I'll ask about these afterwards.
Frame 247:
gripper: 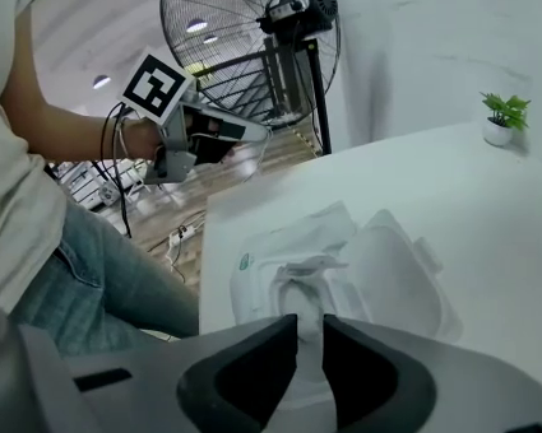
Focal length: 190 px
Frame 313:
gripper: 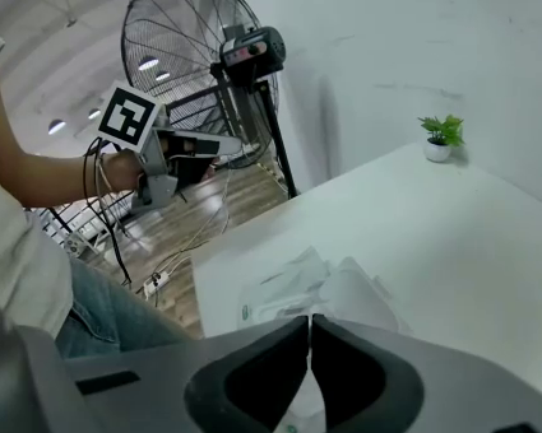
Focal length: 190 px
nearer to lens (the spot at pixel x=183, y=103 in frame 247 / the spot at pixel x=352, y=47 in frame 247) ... the spot at pixel x=183, y=103 in frame 247
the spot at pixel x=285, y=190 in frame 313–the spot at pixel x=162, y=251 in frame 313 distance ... 1138 millimeters
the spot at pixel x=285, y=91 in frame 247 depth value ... 2280 millimeters
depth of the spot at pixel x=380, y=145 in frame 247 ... 285 millimeters
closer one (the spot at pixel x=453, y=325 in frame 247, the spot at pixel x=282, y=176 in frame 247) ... the spot at pixel x=453, y=325 in frame 247
